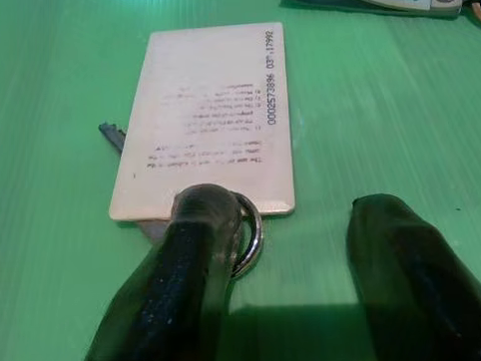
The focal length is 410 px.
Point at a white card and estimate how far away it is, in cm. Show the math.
Position in the image: (211, 115)
Edge pixels: (129, 125), (288, 118)
Apparent size = √((288 - 129)² + (125 - 118)²) = 159 px
Actual size ≈ 5.3 cm
Depth = focal length × actual size / apparent size = 410 × 5.3 / 159 = 13.7 cm
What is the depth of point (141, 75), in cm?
14.9
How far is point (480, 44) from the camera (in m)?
0.142
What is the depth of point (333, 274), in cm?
10.8
